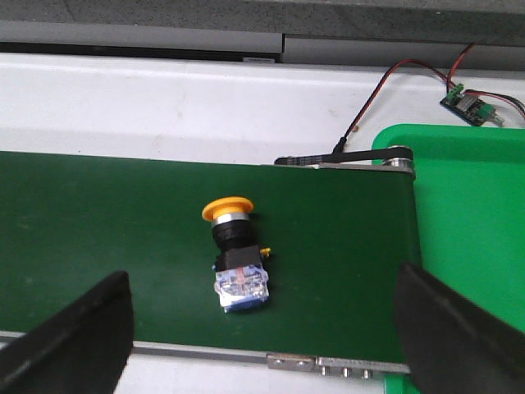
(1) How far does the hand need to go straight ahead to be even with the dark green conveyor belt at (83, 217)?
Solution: 193mm more.
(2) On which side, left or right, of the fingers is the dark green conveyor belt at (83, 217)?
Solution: The answer is left.
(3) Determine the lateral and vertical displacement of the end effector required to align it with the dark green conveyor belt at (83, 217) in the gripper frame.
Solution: Move 144mm to the left and 64mm down.
